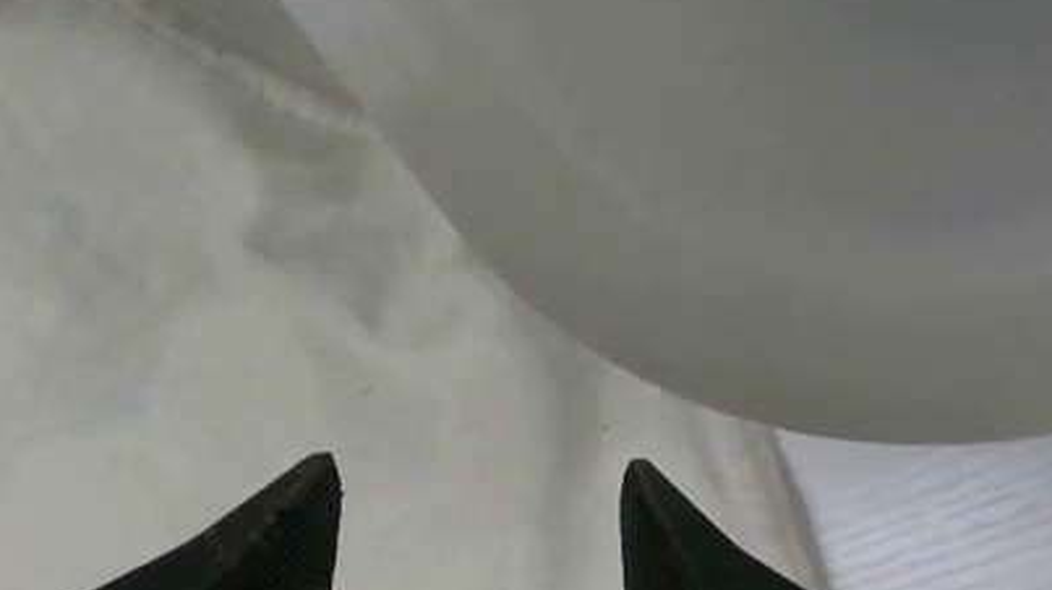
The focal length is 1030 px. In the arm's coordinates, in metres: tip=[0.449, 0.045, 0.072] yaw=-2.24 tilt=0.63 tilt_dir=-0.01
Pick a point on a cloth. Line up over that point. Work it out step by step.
Cloth: pixel (27, 272)
Going straight down, the gripper lands at: (604, 353)
Error right in the picture: about -0.145 m
Error up in the picture: about -0.001 m
Picture right, in the arm's axes = (cos(yaw), sin(yaw)) = (cos(-2.24), sin(-2.24)) = (-0.620, -0.784)
Picture up, in the arm's axes = (-sin(yaw), cos(yaw)) = (0.784, -0.620)
Move = error right * picture right + error up * picture up = -0.145 * (-0.620, -0.784) + (-0.001) * (0.784, -0.620) = (0.089, 0.114) m
New position = tip + move = (0.449, 0.045) + (0.089, 0.114) = (0.538, 0.159) m
Distance to move = sqrt(0.089^2 + 0.114^2) = 0.145 m
Lined up before the move (within 0.02 m)? 0.145 >= 0.02, so no
